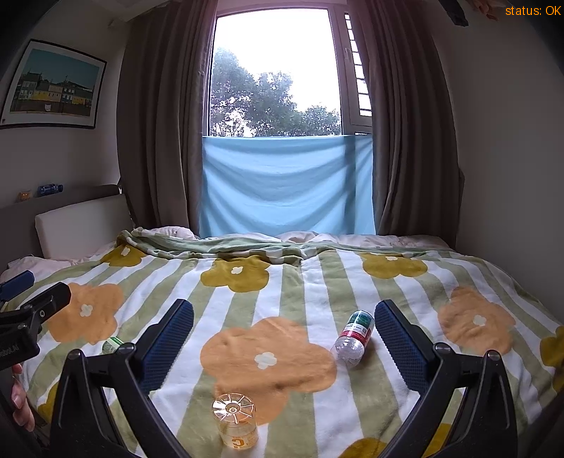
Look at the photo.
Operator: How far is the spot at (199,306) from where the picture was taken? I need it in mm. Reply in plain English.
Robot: Relative to the camera, the spot at (199,306) sits at a depth of 574 mm.
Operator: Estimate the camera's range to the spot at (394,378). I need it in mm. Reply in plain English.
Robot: The z-distance from the camera to the spot at (394,378) is 303 mm.
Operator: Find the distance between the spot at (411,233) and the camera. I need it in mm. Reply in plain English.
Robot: From where the picture was taken, the spot at (411,233) is about 1128 mm away.
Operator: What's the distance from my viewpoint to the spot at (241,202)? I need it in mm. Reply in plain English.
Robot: By my estimate, the spot at (241,202) is 1311 mm from the camera.
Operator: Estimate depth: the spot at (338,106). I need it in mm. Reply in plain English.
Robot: The spot at (338,106) sits 1166 mm from the camera.
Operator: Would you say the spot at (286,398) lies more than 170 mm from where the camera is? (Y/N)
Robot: Y
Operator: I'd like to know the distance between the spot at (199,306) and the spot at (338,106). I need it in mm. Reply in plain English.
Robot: The spot at (199,306) and the spot at (338,106) sit about 1351 mm from each other.
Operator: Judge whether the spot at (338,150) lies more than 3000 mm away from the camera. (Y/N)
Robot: N
